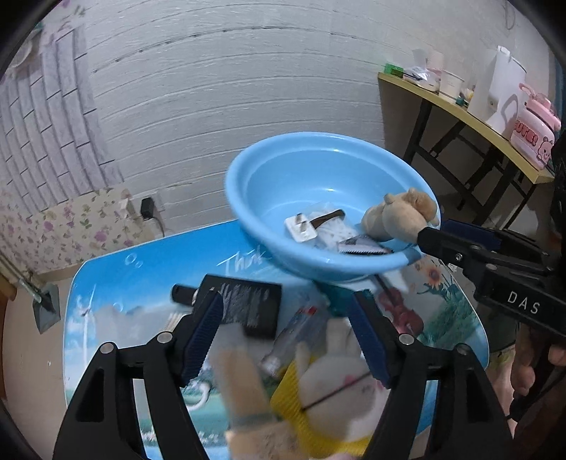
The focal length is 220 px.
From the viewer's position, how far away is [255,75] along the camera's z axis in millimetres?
475

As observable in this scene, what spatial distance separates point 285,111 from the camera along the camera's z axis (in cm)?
58.6

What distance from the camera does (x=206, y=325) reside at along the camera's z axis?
86mm

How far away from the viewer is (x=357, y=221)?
12.51 inches

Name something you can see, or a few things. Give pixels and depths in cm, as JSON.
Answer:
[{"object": "table", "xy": [105, 283], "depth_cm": 23.2}]

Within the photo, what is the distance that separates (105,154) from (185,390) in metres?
0.699

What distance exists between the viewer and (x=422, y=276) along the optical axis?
10.04 inches

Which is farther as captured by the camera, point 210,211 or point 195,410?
point 210,211

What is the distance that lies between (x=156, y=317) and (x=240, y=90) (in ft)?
1.899

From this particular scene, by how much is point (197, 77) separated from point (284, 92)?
0.256 m

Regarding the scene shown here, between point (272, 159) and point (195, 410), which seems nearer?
point (195, 410)

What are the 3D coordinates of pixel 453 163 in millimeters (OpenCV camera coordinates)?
(1002, -429, 937)

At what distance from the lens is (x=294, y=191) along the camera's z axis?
0.336 m

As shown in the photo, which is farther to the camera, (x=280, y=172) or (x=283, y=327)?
(x=280, y=172)

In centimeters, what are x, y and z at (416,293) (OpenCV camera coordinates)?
(17.3, 7.4, 23.9)

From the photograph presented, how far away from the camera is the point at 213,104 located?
50.7cm

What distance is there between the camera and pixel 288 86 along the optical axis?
522 mm

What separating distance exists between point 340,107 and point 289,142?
1.482ft
